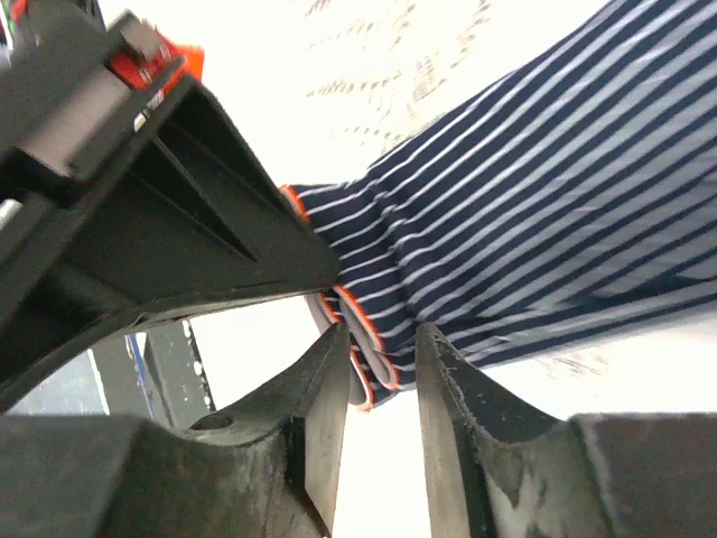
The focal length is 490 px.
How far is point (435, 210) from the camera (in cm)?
17.9
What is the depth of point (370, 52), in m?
0.196
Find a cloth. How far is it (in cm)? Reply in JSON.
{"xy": [622, 193], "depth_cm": 14.8}
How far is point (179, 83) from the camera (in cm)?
12.1
